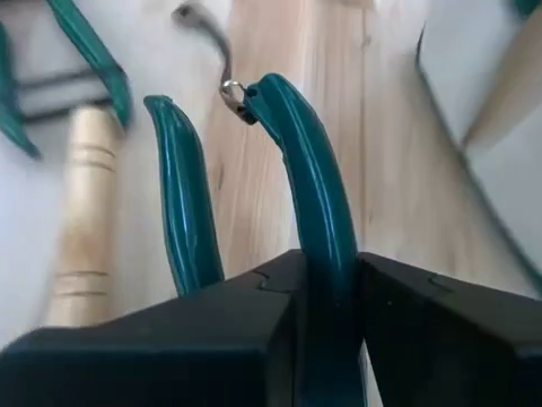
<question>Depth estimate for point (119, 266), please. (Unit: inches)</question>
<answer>5.8</answer>
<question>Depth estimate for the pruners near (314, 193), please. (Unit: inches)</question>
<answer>3.8</answer>
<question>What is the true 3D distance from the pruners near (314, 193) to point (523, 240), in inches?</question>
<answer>4.4</answer>
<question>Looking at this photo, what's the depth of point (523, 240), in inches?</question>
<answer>5.9</answer>
